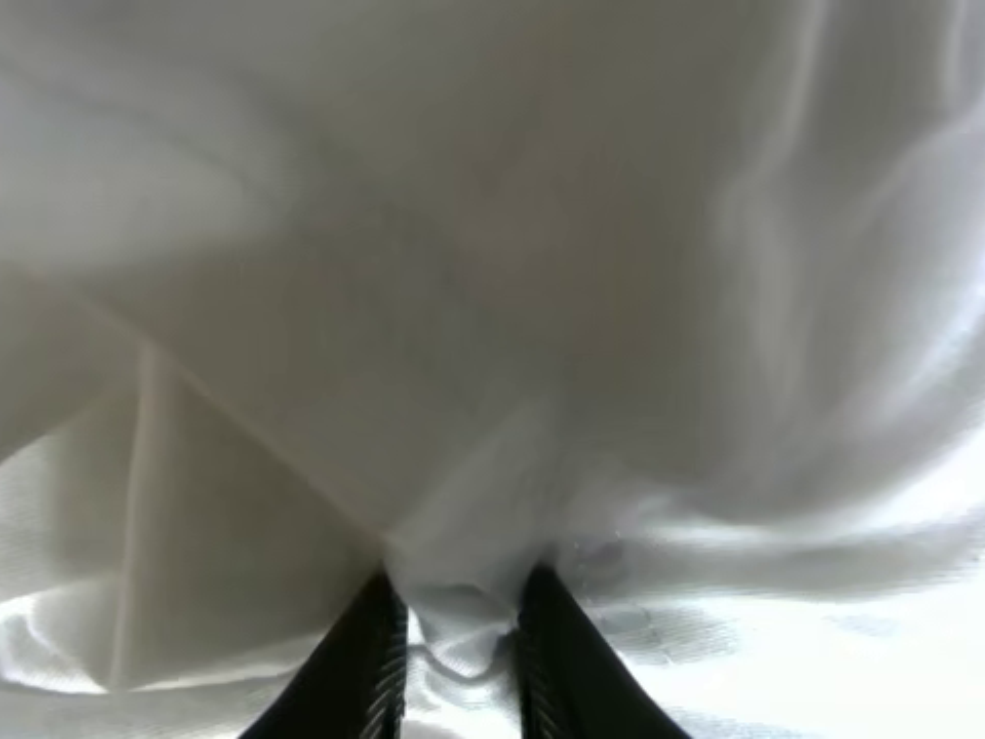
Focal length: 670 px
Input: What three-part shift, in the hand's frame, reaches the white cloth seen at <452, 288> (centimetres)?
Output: right by 0.2, then up by 4.5, then forward by 0.9
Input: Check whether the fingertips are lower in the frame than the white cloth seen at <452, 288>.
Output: yes
